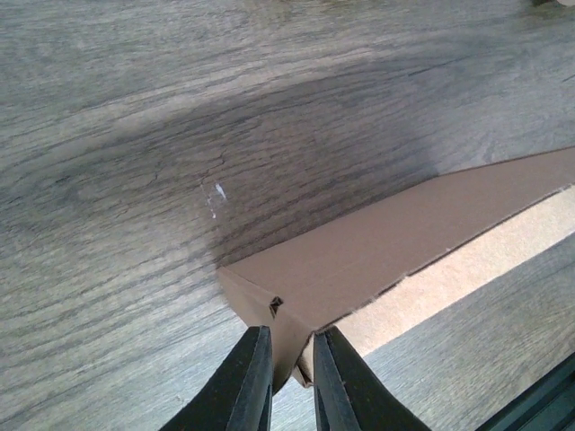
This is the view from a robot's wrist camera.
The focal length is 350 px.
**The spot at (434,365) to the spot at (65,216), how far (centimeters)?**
It comes to 29.0 centimeters.

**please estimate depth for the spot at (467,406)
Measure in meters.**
Depth: 0.292 meters.

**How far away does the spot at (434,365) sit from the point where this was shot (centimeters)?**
Approximately 28.5 centimeters.

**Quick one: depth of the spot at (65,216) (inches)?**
The spot at (65,216) sits about 8.2 inches away.

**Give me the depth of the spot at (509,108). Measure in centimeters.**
It's roughly 33.3 centimeters from the lens.

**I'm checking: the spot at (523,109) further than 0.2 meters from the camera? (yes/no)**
yes

